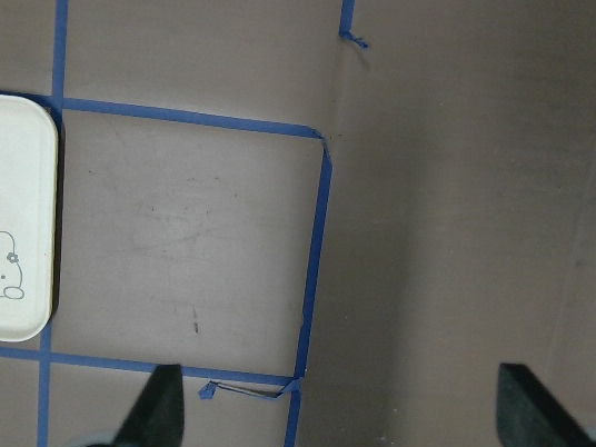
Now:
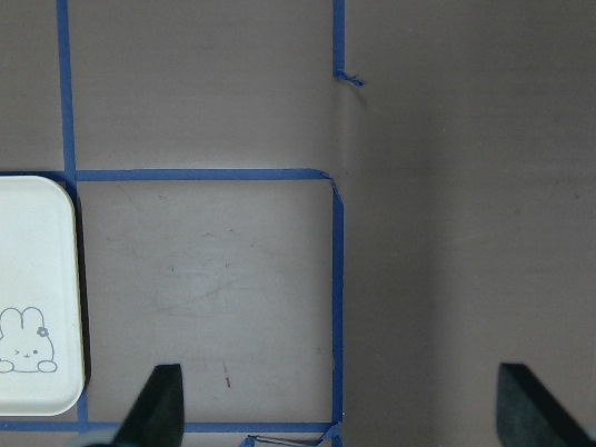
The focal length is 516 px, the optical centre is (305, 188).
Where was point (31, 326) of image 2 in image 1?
[1, 250]
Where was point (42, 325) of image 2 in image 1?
[13, 251]
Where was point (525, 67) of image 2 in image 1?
[528, 51]
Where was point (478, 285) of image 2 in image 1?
[452, 260]
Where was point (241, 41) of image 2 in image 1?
out of view
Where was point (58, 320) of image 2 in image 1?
[29, 248]
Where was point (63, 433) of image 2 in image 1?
[25, 360]
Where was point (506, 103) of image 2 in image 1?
[505, 85]
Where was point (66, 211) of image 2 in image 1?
[49, 138]
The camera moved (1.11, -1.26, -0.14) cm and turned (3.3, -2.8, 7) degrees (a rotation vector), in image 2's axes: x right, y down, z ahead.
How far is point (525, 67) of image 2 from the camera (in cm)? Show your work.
In image 1: (528, 51)
Lens distortion: small
Without the rotation = (528, 51) rotated by (-3.3, 2.8, -7) degrees = (538, 52)
Shift in y = 52 − 67 = -15 px
Pixels from centre = 52 − 188 = -136 px
Depth = (focal length × move down − pixels from centre × move ahead) ÷ shift = (516 × (-1.26) − (-136) × (-0.14)) ÷ (-15) = (-650.16 − 19.04) ÷ (-15) = -669.2 ÷ (-15) = 44.6 cm
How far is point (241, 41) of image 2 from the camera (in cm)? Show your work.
In image 1: out of view, so can't triangulate
Depth by eye ≈ 44.6 cm
